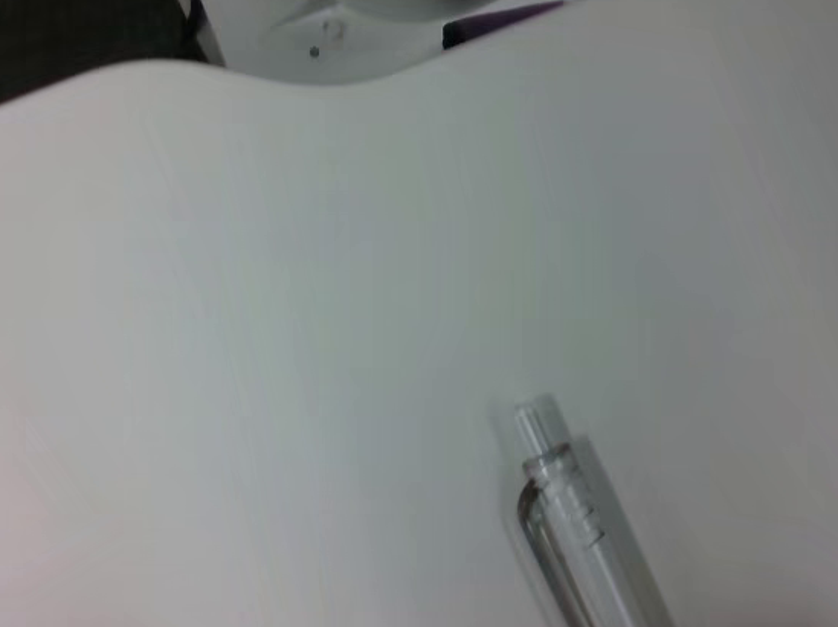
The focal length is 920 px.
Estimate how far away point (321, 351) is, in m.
0.199
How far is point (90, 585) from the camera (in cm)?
19.4
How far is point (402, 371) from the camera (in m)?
0.198
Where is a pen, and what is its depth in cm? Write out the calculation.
Location: (586, 539)
Edge pixels: (536, 556), (602, 528)
Span in the image = sqrt((602 - 536)^2 + (556 - 528)^2) = 72 px
Real span: about 1.5 cm
Distance = focal length * real span / span in the image = 920 * 1.5 / 72 = 19.2 cm
